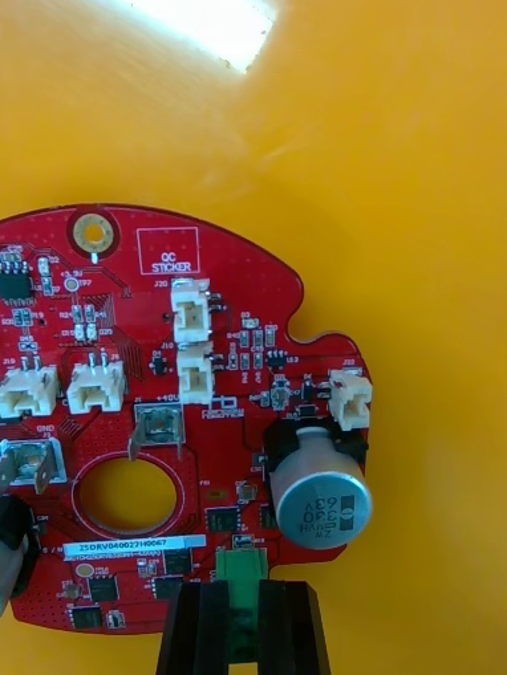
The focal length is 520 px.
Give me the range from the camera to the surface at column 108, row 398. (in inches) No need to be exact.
approx. 3 in
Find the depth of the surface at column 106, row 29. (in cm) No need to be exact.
approx. 9 cm
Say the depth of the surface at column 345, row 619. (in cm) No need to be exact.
approx. 11 cm
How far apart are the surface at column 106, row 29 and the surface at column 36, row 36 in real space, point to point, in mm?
approx. 12 mm
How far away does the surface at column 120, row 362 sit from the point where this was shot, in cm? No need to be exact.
approx. 8 cm
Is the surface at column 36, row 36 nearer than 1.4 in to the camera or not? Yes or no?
no
